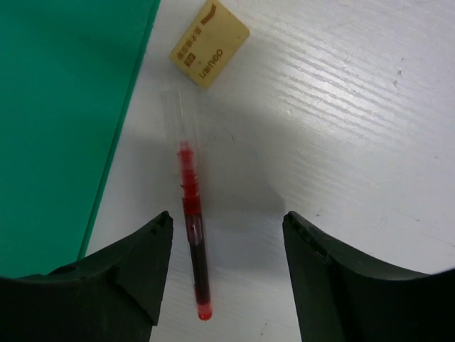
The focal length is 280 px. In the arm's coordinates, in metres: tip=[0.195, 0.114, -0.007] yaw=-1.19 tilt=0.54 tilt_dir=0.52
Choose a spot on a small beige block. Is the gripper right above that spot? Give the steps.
Small beige block: pixel (215, 35)
Where the gripper would land: (228, 210)
Gap right in the picture ≈ -0.004 m
Gap up in the picture ≈ 0.088 m
Picture right, in the arm's axes = (cos(yaw), sin(yaw)) = (cos(-1.19), sin(-1.19)) = (0.372, -0.928)
Picture up, in the arm's axes = (-sin(yaw), cos(yaw)) = (0.928, 0.372)
Move = gap right · picture right + gap up · picture up = -0.004 · (0.372, -0.928) + 0.088 · (0.928, 0.372) = (0.080, 0.036) m
Target = tip + move = (0.195, 0.114) + (0.080, 0.036) = (0.275, 0.150) m
Distance to move = √(0.080² + 0.036²) = 0.088 m
Lined up (within 0.02 m)? 0.088 ≥ 0.02, so no
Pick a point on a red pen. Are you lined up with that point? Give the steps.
Red pen: pixel (179, 120)
Where the gripper would land: (228, 210)
Gap right in the picture ≈ -0.024 m
Gap up in the picture ≈ 0.050 m
Picture right, in the arm's axes = (cos(yaw), sin(yaw)) = (cos(-1.19), sin(-1.19)) = (0.372, -0.928)
Picture up, in the arm's axes = (-sin(yaw), cos(yaw)) = (0.928, 0.372)
Move = gap right · picture right + gap up · picture up = -0.024 · (0.372, -0.928) + 0.050 · (0.928, 0.372) = (0.037, 0.041) m
Target = tip + move = (0.195, 0.114) + (0.037, 0.041) = (0.232, 0.155) m
Distance to move = √(0.037² + 0.041²) = 0.055 m
Lined up (within 0.02 m)? 0.055 ≥ 0.02, so no
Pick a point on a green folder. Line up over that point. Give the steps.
Green folder: pixel (72, 55)
Where the gripper would land: (228, 210)
Gap right in the picture ≈ -0.075 m
Gap up in the picture ≈ 0.082 m
Picture right, in the arm's axes = (cos(yaw), sin(yaw)) = (cos(-1.19), sin(-1.19)) = (0.372, -0.928)
Picture up, in the arm's axes = (-sin(yaw), cos(yaw)) = (0.928, 0.372)
Move = gap right · picture right + gap up · picture up = -0.075 · (0.372, -0.928) + 0.082 · (0.928, 0.372) = (0.048, 0.100) m
Target = tip + move = (0.195, 0.114) + (0.048, 0.100) = (0.243, 0.214) m
Distance to move = √(0.048² + 0.100²) = 0.111 m
Lined up already (within 0.02 m)? 0.111 ≥ 0.02, so no
